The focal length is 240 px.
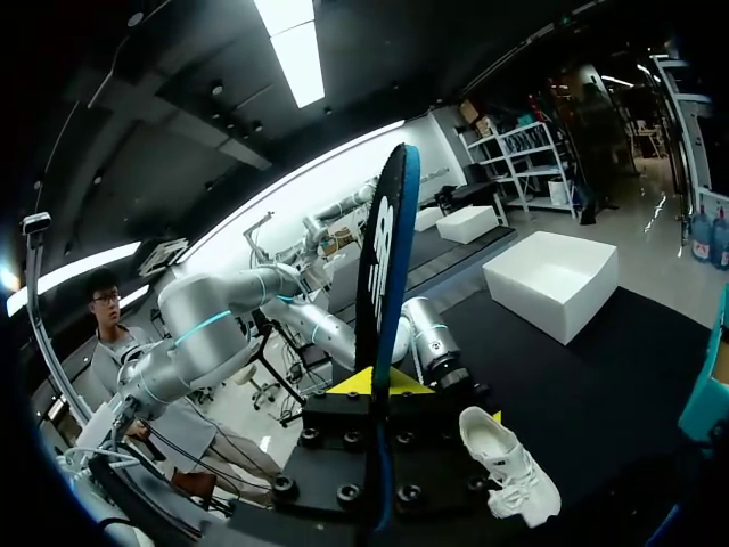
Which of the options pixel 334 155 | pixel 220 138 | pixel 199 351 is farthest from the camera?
pixel 334 155

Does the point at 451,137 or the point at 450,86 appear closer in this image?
the point at 450,86

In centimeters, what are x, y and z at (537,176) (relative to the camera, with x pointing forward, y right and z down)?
(333.9, 278.6, -187.5)

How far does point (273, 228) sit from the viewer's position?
14.388ft

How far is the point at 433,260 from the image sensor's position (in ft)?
4.867

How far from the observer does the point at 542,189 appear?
3382 mm

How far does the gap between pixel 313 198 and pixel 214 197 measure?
7.487 ft

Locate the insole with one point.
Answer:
(383, 308)

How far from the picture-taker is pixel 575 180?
216.9cm

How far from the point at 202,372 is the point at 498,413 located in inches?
22.08

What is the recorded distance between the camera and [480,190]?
3214mm

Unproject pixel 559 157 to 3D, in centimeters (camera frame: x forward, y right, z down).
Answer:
(223.9, 239.7, -165.3)

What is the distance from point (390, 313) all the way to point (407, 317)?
1.690 ft

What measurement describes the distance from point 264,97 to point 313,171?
2036 millimetres

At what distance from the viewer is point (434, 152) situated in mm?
4379

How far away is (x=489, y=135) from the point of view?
3542mm

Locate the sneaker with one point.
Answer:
[512,467]

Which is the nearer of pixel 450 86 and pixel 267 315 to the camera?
pixel 267 315

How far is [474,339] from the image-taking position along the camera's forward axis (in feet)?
2.276
